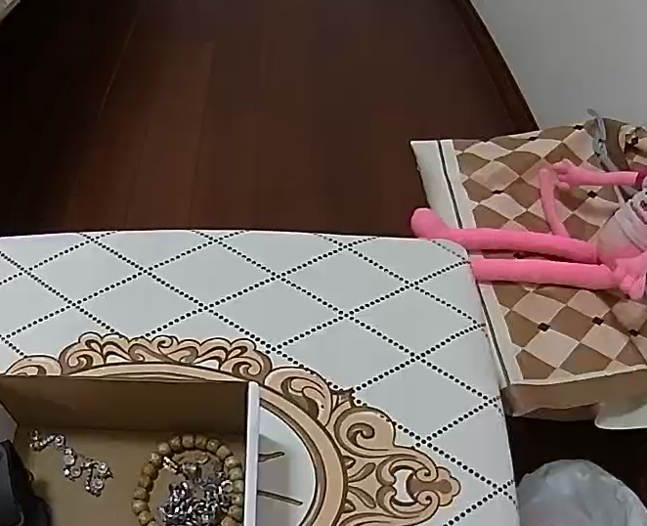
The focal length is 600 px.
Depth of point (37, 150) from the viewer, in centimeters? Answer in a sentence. Measured from the camera, point (37, 150) is 123.0 cm away.
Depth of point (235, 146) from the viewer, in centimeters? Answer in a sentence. Measured from the camera, point (235, 146) is 126.0 cm away.
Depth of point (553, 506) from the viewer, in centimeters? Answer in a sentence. Measured from the camera, point (553, 506) is 69.2 cm away.
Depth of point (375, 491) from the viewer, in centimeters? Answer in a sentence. Measured from the camera, point (375, 491) is 36.6 cm away.
